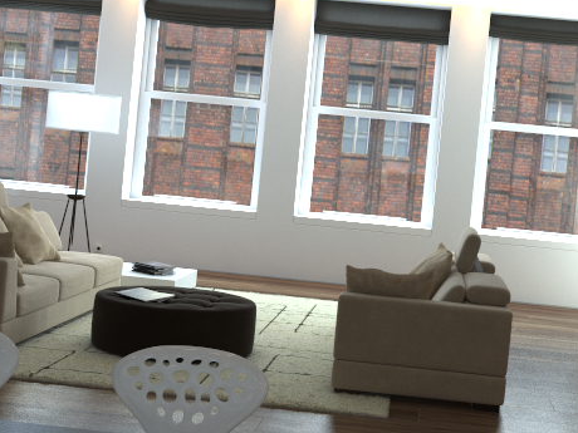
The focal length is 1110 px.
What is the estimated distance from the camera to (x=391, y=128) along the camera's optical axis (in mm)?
11865

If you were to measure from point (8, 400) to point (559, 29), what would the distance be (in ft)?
25.4

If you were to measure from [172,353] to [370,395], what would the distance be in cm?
348

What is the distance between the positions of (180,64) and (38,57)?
1.58m

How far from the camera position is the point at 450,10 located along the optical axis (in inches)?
460

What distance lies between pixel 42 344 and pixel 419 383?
7.98ft

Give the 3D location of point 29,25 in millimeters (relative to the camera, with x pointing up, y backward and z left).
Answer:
(2101, -12349, 2841)

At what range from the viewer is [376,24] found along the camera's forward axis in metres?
11.8

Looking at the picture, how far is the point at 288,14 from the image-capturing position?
11.6m

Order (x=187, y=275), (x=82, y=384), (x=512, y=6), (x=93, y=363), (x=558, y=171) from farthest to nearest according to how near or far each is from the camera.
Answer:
(x=558, y=171), (x=512, y=6), (x=187, y=275), (x=93, y=363), (x=82, y=384)

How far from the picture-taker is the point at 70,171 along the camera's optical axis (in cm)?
1233

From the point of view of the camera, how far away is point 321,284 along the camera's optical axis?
11.6 meters

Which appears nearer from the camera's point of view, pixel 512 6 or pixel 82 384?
pixel 82 384

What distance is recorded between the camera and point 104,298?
23.4 feet

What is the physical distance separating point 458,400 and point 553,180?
579cm

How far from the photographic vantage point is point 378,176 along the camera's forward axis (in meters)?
11.9

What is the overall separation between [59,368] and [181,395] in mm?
3617

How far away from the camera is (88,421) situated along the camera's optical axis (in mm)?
5510

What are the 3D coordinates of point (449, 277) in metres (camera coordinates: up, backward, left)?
(-0.39, -7.11, -1.03)

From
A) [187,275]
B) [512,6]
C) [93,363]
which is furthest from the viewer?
[512,6]

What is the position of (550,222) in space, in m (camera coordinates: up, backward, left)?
(-0.07, -11.70, -2.78)

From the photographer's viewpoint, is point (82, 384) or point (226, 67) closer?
point (82, 384)
